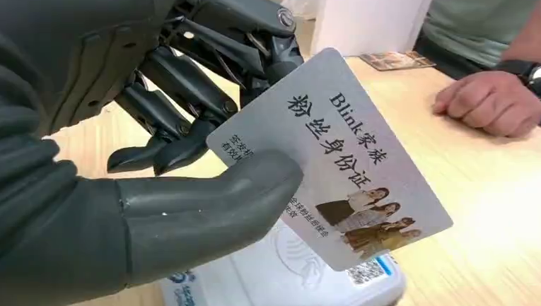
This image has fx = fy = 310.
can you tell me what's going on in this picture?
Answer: a black robotic hand holds a printed card above a pale device on a light wooden table, with a person's hand resting on the table in the background.
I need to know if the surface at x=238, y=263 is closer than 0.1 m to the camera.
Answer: No
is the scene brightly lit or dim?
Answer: brightly lit
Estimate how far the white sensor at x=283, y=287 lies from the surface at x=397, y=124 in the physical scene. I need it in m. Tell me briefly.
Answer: 0.261 m or so.
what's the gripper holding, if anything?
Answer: a silver-grey card with chinese text
